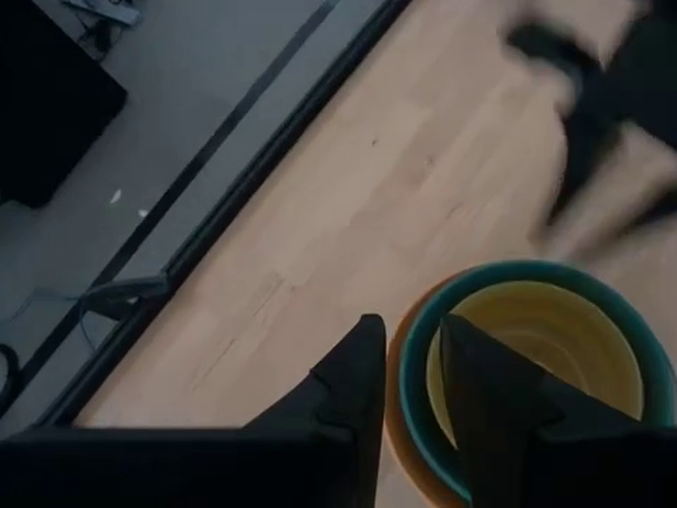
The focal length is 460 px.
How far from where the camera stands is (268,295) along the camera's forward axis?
47.5cm

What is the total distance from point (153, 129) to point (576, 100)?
193.9 cm

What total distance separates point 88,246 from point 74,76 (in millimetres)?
675

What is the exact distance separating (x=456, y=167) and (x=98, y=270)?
60.16 inches

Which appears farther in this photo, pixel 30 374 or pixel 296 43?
pixel 296 43

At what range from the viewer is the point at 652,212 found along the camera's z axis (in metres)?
0.20

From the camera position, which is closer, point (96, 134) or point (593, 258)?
point (593, 258)

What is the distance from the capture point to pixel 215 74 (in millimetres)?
1925

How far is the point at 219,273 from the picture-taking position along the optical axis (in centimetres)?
51.0

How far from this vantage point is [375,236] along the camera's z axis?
0.46 metres

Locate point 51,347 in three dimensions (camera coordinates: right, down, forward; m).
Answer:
(-0.933, 0.307, 1.560)

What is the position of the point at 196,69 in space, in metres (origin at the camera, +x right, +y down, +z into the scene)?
(-0.591, -0.775, 1.976)

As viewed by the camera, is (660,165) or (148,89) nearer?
(660,165)

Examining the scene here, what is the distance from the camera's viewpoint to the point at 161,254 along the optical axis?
158.3 cm

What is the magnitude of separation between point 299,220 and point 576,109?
33.0 cm

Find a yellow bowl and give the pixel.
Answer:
(540, 352)

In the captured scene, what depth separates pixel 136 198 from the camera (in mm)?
1746

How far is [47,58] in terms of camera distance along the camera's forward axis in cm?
174.6
